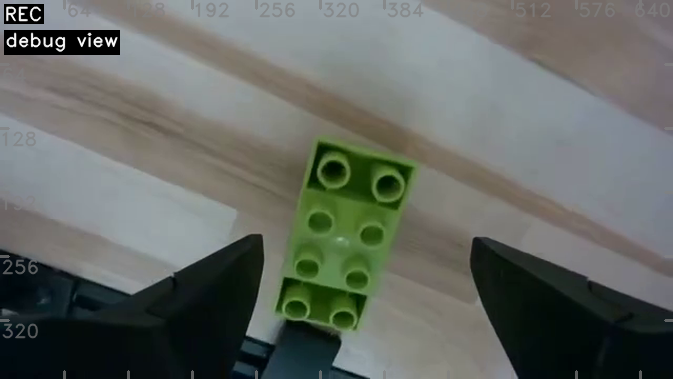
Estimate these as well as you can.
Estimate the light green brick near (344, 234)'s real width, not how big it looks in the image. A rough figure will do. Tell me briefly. The true width of the light green brick near (344, 234) is 3cm.
